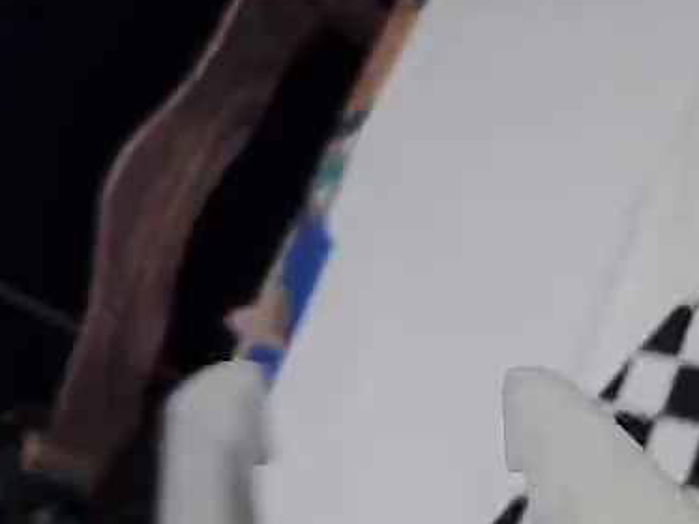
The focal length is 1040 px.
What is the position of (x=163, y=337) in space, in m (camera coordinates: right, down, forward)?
(-0.117, 0.048, 0.636)

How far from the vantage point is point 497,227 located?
1.401 ft

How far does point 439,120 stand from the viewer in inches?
20.06

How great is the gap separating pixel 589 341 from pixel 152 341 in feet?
1.15

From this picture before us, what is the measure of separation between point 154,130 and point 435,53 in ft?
0.61

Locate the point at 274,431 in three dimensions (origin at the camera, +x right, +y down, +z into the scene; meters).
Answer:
(-0.038, 0.085, 0.511)

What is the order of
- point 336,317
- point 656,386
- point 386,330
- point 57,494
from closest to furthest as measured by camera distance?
point 656,386 → point 386,330 → point 336,317 → point 57,494

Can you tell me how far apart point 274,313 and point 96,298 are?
12.7cm

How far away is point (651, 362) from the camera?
0.32m

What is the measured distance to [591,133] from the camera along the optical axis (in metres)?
0.40

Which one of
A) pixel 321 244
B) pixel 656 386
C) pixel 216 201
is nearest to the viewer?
pixel 656 386

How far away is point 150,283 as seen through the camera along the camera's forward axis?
0.63 meters

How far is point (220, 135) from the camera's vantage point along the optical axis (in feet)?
2.08

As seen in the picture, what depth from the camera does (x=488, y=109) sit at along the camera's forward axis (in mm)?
475

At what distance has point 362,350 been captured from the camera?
1.551 feet

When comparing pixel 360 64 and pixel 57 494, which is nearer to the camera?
pixel 360 64

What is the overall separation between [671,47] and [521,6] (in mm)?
128

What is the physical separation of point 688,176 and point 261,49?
35.7 centimetres

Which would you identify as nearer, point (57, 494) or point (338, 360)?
point (338, 360)

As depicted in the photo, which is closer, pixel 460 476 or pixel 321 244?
pixel 460 476

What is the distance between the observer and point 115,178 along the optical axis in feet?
2.04

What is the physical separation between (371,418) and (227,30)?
294 mm

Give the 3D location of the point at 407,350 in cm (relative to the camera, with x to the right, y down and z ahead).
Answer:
(2.5, 3.8, 44.4)
